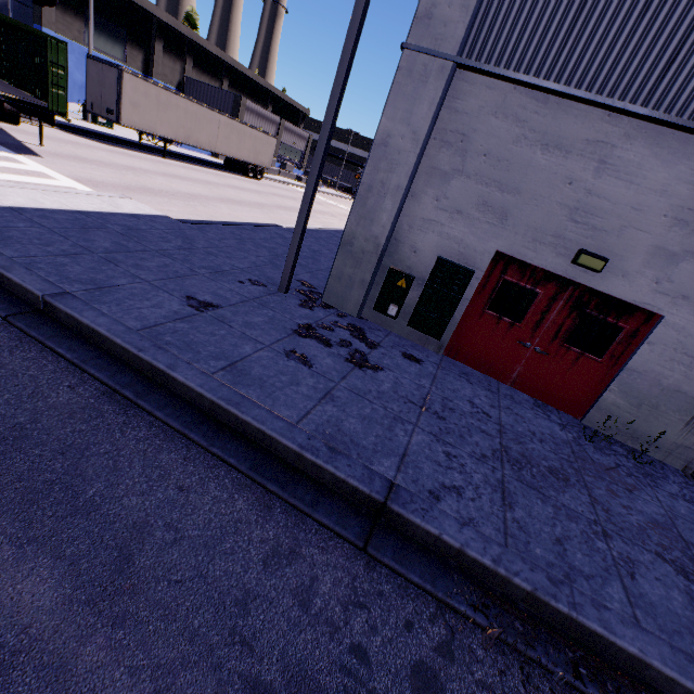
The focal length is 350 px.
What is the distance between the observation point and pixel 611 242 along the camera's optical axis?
5938mm

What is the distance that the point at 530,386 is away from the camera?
23.6 feet

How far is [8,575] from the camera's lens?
223cm

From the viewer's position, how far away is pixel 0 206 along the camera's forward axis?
6.60 m

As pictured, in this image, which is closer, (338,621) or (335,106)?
(338,621)

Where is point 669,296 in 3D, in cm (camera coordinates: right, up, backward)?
(545, 85, -586)

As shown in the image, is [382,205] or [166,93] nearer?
[382,205]

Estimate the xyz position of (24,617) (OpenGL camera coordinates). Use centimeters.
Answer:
(-194, -162, -208)

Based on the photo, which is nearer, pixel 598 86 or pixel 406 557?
pixel 406 557

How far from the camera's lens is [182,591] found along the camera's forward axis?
2.46 meters

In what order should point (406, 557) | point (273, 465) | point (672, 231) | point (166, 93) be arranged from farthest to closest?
point (166, 93), point (672, 231), point (273, 465), point (406, 557)

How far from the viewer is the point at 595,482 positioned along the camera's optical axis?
514 cm

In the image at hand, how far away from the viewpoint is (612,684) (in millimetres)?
2836

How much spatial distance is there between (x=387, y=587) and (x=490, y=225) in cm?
609

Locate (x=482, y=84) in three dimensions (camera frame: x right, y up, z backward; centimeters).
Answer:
(232, 452, -596)

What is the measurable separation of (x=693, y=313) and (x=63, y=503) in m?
8.77

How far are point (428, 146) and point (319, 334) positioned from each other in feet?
13.4

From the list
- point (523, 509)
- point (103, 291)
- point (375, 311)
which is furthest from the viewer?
point (375, 311)

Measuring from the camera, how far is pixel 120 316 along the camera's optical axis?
4.75 metres

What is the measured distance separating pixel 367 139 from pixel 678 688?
79.3 metres

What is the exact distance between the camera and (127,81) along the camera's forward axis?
1906 cm

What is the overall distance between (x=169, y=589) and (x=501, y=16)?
8603 millimetres

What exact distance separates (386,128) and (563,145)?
3051mm
